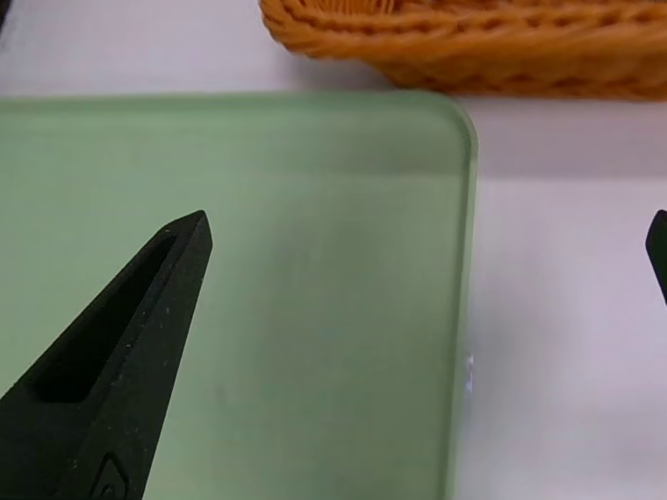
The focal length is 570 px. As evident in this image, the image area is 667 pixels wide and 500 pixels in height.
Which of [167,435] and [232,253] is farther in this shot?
[232,253]

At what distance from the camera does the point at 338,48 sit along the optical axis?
0.745ft

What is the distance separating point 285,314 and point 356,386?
0.049 meters

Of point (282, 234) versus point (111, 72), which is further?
point (111, 72)

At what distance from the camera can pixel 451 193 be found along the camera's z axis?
27.8 centimetres

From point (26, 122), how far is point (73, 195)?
0.070 meters

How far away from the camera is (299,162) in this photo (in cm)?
30.7

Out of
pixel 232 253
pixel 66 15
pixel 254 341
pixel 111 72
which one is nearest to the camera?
pixel 254 341

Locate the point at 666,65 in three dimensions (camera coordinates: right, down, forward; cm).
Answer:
(13.9, -7.7, 22.7)

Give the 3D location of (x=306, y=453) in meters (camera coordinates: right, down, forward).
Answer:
(-0.011, 0.088, 0.247)

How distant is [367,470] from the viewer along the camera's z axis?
23.8 cm

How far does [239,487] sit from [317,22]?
0.648 feet

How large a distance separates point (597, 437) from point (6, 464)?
21.6 cm

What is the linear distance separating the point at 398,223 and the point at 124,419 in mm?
207

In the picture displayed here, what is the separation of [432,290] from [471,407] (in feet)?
0.181

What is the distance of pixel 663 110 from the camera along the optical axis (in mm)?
271

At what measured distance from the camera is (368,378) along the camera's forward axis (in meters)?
0.253

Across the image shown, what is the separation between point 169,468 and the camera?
26.0 cm

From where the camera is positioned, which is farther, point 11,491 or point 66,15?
point 66,15

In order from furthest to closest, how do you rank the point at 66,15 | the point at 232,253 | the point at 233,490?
the point at 66,15 > the point at 232,253 > the point at 233,490

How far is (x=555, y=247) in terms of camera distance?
25.8cm

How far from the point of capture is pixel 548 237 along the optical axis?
10.25 inches

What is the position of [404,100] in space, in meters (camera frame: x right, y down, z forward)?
(0.038, -0.079, 0.300)
